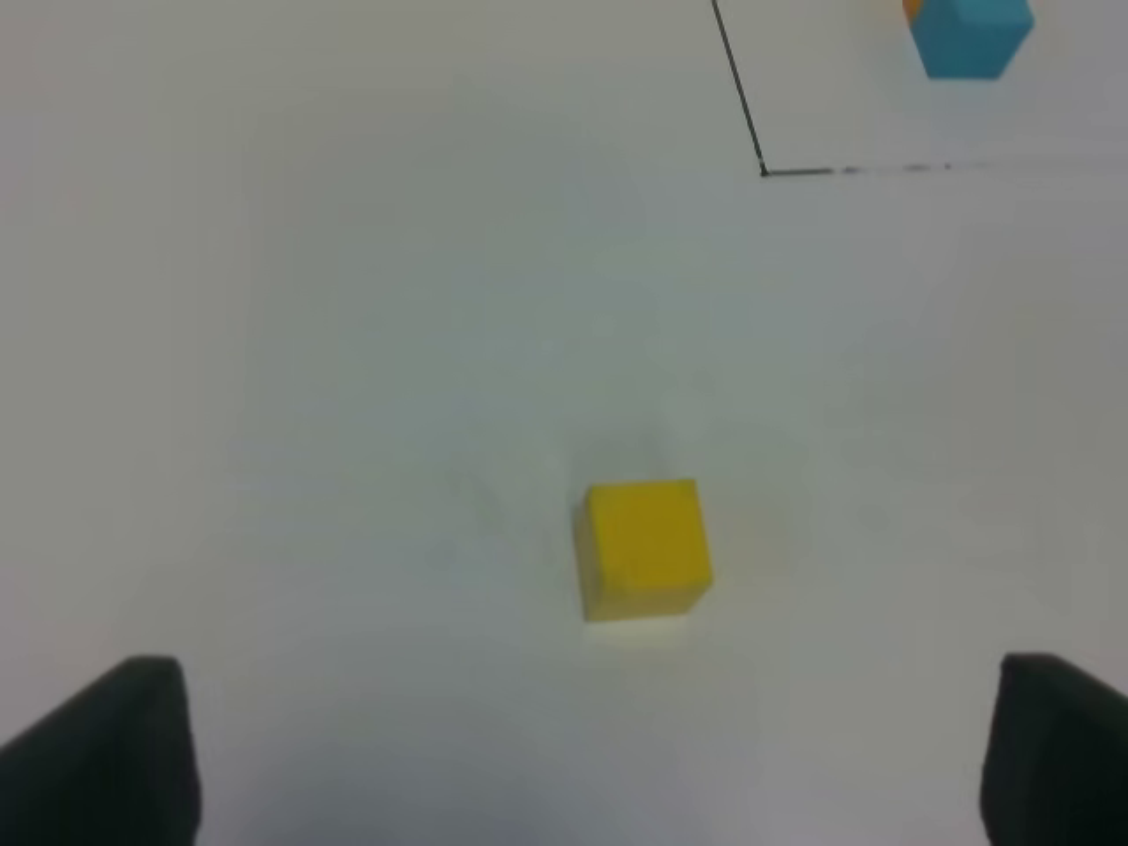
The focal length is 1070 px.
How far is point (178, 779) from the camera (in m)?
0.12
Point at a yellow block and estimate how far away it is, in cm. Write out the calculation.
Position in the image: (644, 549)
Edges: (635, 481), (650, 618)
Size in pixels = sqrt((650 - 635)^2 + (618 - 481)^2) = 138 px
Physical size ≈ 5.1 cm
Depth = focal length * physical size / size in pixels = 1070 * 5.1 / 138 = 39.5 cm
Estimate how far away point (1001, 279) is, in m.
0.48
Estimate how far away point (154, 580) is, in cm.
38.1
